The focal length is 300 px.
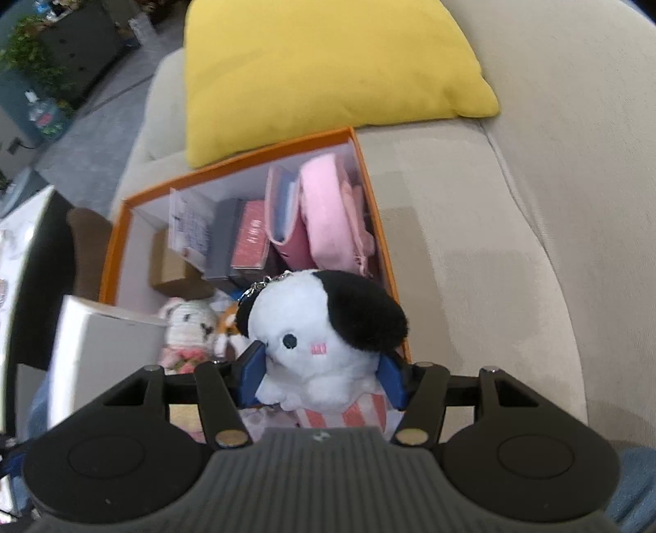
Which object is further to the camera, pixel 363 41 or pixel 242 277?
pixel 363 41

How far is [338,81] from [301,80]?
0.05 meters

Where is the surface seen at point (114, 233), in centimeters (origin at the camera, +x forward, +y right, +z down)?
(21.8, -17.7, -3.4)

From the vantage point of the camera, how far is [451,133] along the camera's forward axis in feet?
1.18

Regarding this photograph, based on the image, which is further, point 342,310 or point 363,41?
point 363,41

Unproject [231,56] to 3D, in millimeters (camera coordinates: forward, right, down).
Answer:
(331, -123, -299)

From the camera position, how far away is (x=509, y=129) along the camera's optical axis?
337 millimetres

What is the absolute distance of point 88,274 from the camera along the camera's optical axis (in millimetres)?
327

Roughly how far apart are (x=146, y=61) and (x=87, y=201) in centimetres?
164.8

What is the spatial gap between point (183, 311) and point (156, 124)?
1.528ft

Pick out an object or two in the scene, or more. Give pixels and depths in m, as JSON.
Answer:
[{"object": "pink pouch", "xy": [328, 217], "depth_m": 0.174}, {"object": "plush dog", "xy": [324, 332], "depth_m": 0.110}]

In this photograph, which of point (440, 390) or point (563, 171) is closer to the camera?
point (440, 390)

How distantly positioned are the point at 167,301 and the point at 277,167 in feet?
0.54

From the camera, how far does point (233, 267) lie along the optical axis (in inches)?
8.46

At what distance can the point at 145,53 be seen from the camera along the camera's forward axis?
1973mm

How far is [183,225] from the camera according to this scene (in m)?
0.21

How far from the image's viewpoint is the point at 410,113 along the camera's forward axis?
35.3 centimetres

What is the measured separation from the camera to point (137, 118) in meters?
1.41
